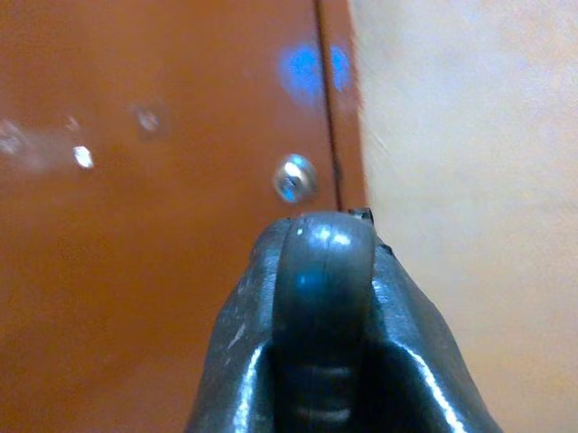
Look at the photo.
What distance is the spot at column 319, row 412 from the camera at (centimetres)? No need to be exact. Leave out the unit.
6
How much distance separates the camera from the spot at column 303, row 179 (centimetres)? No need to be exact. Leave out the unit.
50
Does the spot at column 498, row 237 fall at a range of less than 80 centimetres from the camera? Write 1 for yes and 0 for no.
1
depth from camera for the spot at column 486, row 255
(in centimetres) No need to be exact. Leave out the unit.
48
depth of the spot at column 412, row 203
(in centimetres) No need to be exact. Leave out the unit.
49
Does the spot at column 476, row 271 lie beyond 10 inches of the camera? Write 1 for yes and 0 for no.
1
